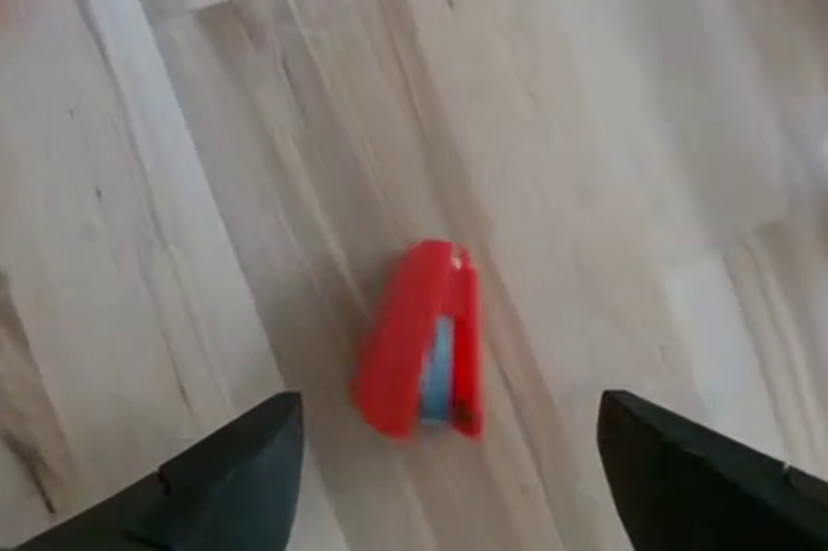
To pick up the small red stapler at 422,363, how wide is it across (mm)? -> 23 millimeters
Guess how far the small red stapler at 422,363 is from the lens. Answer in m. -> 0.117 meters
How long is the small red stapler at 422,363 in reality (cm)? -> 3.7 centimeters
